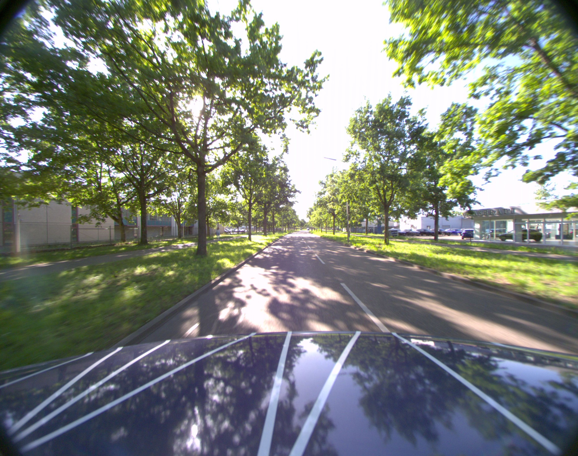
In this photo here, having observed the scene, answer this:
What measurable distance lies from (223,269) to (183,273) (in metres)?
1.40

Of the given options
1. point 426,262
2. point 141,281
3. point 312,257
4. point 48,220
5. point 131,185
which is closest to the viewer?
point 141,281

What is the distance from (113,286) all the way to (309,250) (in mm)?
11099

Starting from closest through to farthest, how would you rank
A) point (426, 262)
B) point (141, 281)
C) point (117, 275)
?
point (141, 281) < point (117, 275) < point (426, 262)

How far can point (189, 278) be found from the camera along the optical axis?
6.54m

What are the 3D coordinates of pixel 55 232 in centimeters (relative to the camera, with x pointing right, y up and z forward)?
(-2789, -22, 2408)

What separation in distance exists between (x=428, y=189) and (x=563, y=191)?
26.8 ft

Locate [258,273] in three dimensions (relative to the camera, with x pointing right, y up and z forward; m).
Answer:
(-1.20, -1.65, 7.73)

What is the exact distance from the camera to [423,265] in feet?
27.8

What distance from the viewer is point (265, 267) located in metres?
8.86

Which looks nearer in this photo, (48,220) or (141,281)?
(141,281)

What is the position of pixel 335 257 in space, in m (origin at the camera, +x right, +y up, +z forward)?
(2.62, -1.55, 11.62)

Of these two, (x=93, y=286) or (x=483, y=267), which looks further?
(x=483, y=267)

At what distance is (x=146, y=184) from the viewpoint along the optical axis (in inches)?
676

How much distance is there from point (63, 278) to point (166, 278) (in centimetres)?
299

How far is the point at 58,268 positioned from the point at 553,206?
2465 centimetres

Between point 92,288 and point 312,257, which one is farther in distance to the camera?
point 312,257

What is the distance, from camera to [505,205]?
30712 mm

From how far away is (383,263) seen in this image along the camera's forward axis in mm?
9903

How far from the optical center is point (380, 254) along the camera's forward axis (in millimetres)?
11560

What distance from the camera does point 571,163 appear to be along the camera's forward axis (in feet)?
21.8

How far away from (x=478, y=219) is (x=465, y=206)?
1346 cm

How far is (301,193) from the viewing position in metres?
36.8
